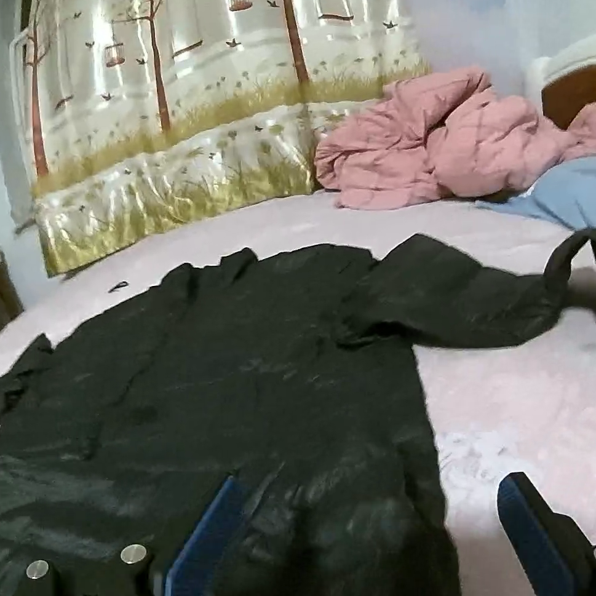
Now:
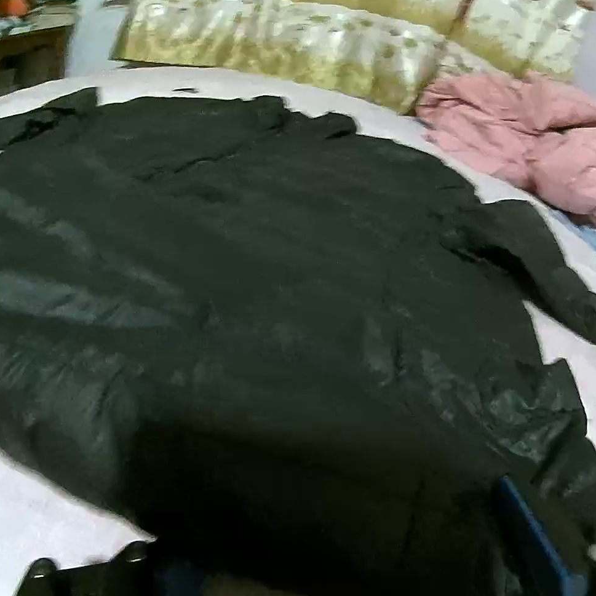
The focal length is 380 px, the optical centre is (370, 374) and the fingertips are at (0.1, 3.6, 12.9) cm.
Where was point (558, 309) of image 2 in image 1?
[460, 341]
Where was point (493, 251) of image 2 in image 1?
[377, 327]
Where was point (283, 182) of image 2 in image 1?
[201, 360]
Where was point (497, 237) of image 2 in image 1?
[375, 312]
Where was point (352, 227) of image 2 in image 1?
[256, 377]
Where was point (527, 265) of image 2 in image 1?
[409, 322]
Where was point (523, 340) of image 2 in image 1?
[406, 414]
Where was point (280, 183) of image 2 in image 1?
[199, 363]
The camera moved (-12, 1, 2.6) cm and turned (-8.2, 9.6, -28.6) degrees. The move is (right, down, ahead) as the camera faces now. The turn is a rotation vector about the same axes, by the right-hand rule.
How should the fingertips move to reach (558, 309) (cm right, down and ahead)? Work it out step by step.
Same point in image 1: (460, 341)
Lens distortion: too large to triangulate
Depth ≈ 30.5 cm
Right of the camera ≈ 16.7 cm
Down from the camera ≈ -5.8 cm
Offset = (right, down, depth) − fingertips = (16.7, -5.8, 30.5) − (0.1, 3.6, 12.9) = (16.6, -9.4, 17.6) cm
Between the fingers? no
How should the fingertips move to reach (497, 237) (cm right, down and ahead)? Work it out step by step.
Same point in image 1: (375, 312)
Lens distortion: too large to triangulate
Depth ≈ 30.0 cm
Right of the camera ≈ 11.0 cm
Down from the camera ≈ -11.8 cm
Offset = (right, down, depth) − fingertips = (11.0, -11.8, 30.0) − (0.1, 3.6, 12.9) = (10.9, -15.4, 17.1) cm
Between the fingers? no
